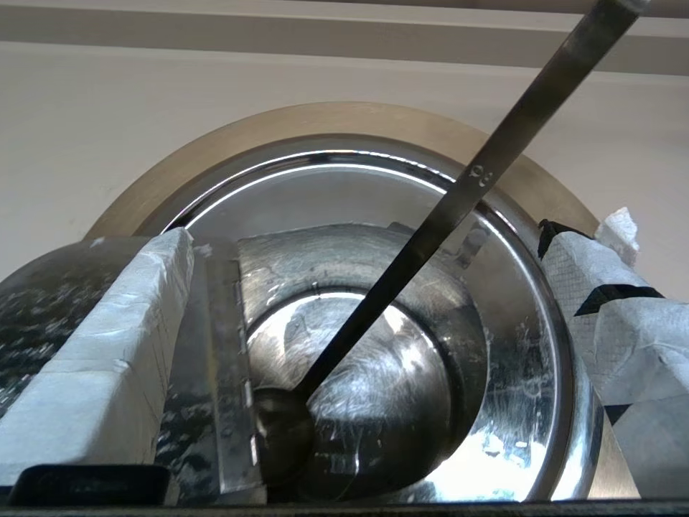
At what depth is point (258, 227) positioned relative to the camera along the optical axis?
9.68 inches

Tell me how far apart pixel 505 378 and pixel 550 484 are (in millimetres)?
47

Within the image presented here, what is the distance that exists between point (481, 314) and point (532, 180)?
82 mm

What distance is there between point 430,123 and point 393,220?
0.07 meters

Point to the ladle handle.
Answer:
(480, 179)

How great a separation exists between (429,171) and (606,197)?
105 mm

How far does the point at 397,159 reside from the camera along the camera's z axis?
0.829ft

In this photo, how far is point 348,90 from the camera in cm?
30.3

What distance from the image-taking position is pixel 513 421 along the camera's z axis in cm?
21.4

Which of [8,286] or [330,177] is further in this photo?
[330,177]

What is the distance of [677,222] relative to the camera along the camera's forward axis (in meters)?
0.26

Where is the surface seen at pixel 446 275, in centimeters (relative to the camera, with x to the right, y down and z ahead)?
(5.3, 0.9, 24.3)

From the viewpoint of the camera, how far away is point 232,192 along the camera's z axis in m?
0.25

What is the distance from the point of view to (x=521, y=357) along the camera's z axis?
21.7 centimetres

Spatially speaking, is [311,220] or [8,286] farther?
[311,220]

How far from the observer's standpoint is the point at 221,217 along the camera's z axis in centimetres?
24.3

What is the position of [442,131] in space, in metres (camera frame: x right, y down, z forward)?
(0.056, -0.073, 0.268)
